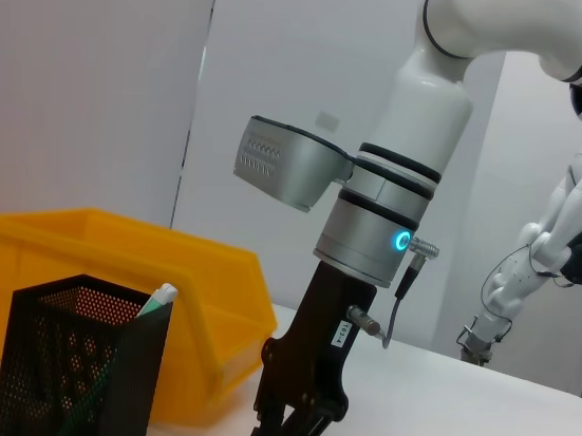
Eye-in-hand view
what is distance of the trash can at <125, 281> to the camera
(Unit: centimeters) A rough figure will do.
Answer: Depth: 48 cm.
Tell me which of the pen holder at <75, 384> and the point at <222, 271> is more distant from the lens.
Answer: Farther: the point at <222, 271>
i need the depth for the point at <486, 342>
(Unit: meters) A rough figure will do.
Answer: The depth is 1.99 m.
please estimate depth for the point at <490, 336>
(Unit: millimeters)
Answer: The point at <490, 336> sits about 1981 mm away.
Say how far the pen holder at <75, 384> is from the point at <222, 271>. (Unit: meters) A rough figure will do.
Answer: ~0.24 m
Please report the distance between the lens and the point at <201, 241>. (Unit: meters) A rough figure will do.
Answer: It's about 0.60 m away.
